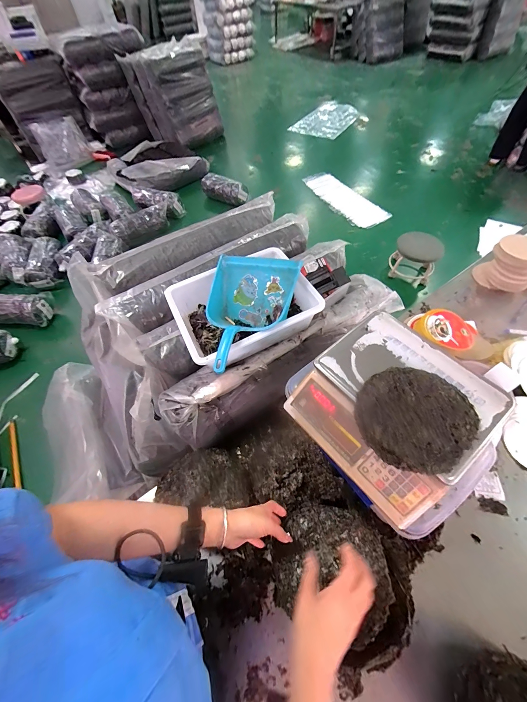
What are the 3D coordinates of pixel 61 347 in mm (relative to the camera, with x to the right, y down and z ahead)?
(-1371, -26, 1843)

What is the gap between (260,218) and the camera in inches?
42.53

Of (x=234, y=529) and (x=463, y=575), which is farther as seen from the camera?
(x=463, y=575)

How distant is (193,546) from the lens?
39.9 centimetres

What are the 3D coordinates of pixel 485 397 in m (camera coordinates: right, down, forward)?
(0.418, 0.087, 0.513)

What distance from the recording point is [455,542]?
63.2 cm

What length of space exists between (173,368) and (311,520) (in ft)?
1.652

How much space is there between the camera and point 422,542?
0.624 meters

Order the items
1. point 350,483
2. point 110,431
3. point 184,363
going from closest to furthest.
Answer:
point 350,483 < point 184,363 < point 110,431

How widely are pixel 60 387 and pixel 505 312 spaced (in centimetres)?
186.3

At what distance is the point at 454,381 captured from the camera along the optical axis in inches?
21.00

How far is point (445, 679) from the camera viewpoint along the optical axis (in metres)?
0.527

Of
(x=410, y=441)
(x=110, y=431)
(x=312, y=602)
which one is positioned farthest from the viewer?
(x=110, y=431)

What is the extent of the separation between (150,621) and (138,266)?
3.129 feet

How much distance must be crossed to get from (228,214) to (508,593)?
132.7cm

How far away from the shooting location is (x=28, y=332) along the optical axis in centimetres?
186.1

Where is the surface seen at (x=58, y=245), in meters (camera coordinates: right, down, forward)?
(-1.576, -0.813, 2.085)

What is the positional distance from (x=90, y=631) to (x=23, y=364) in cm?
209.2

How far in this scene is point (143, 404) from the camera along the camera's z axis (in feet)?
2.182

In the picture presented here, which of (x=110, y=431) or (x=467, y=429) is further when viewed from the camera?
(x=110, y=431)

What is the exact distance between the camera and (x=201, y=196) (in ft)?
7.842

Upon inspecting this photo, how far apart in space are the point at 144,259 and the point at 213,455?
0.704 metres

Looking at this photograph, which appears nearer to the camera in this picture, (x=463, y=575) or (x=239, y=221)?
(x=463, y=575)
